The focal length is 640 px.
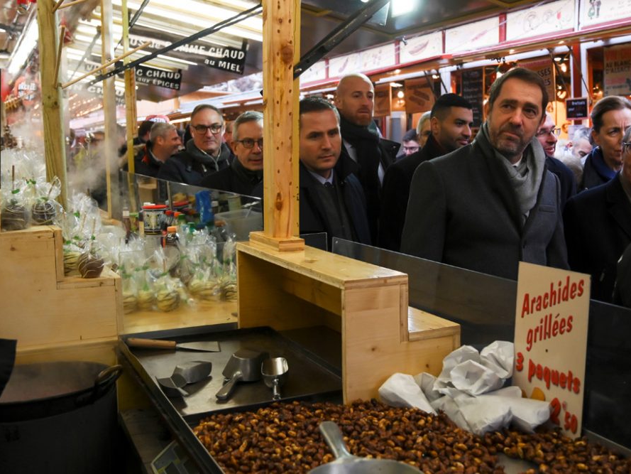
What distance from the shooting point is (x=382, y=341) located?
180cm

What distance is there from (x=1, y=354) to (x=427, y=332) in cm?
115

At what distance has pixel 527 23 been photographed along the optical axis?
26.4 ft

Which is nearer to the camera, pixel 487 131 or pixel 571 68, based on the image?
pixel 487 131

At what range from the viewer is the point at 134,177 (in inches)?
226

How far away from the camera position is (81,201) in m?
4.45

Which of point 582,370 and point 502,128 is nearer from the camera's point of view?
point 582,370

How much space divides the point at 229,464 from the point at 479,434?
588 millimetres

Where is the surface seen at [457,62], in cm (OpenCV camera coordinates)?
(149, -183, 673)

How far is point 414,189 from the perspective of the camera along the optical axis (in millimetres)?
2687

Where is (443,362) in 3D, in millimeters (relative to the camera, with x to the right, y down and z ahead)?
(364, 358, 1826)

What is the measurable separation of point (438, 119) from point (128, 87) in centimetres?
327

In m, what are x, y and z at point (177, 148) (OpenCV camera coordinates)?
(-1.42, -0.91, 6.61)

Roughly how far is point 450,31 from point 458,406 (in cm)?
870

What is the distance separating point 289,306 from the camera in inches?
107

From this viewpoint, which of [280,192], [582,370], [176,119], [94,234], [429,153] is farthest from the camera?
[176,119]

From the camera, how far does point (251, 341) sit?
8.25 feet

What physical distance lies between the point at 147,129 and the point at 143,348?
4809 millimetres

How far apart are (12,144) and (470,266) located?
5763mm

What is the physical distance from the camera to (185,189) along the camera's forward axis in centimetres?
427

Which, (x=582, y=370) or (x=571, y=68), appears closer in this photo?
(x=582, y=370)

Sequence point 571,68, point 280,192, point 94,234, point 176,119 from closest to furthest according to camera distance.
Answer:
point 280,192
point 94,234
point 571,68
point 176,119

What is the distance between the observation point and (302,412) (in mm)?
1767
